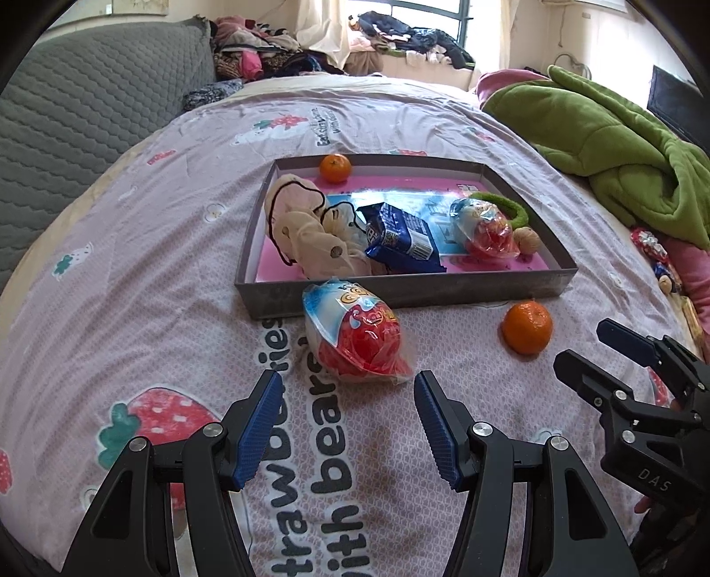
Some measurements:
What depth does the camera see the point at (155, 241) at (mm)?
237 mm
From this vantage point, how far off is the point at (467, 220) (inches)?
8.4 in
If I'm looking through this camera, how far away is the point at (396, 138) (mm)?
433 mm
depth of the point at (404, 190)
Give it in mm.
310 mm
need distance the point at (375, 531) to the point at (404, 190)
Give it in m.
0.334 m
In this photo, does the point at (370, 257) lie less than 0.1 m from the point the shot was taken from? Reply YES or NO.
NO
